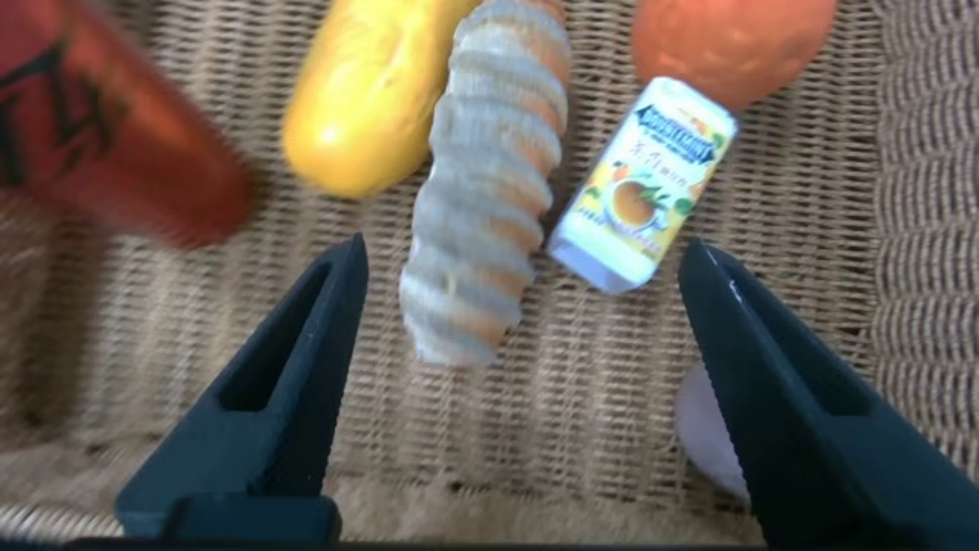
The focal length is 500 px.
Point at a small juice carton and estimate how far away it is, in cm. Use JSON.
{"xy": [643, 182], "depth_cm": 19.5}
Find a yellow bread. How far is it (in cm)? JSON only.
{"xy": [367, 92], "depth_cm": 17.9}
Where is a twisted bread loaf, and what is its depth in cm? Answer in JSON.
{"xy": [482, 199], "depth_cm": 17.0}
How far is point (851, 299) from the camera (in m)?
0.248
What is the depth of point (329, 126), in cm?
18.1
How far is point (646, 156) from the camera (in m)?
0.196
